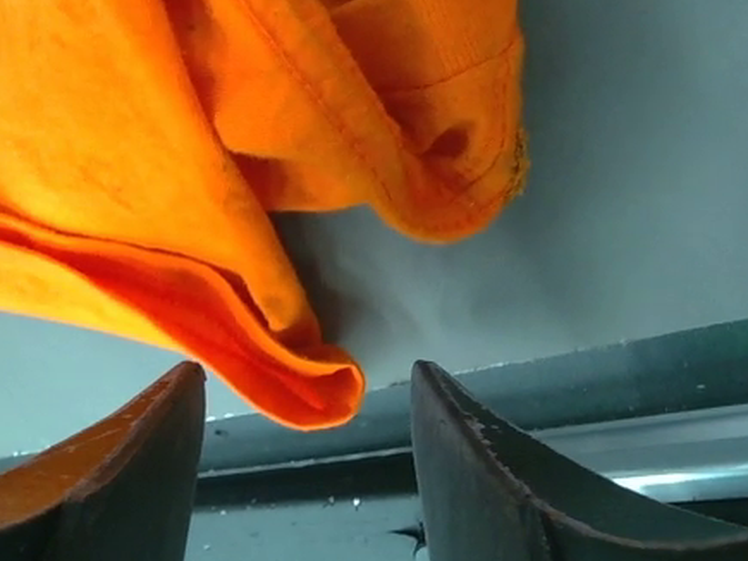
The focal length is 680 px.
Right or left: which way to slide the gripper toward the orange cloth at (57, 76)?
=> left
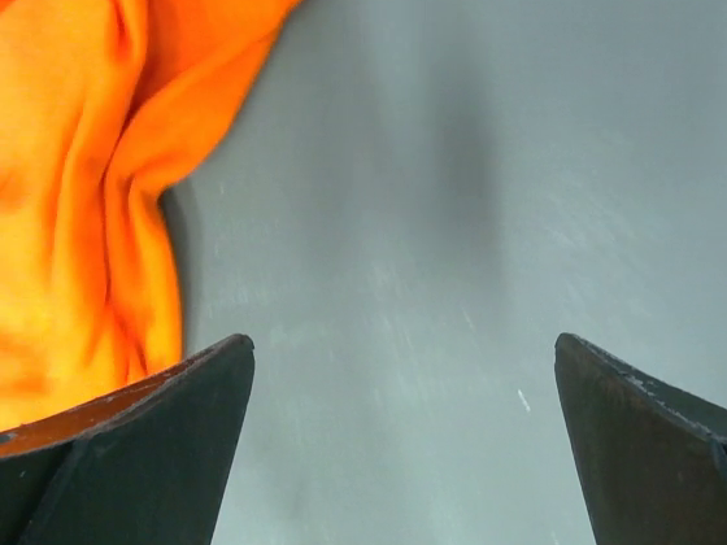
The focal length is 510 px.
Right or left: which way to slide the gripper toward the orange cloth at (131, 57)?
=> left
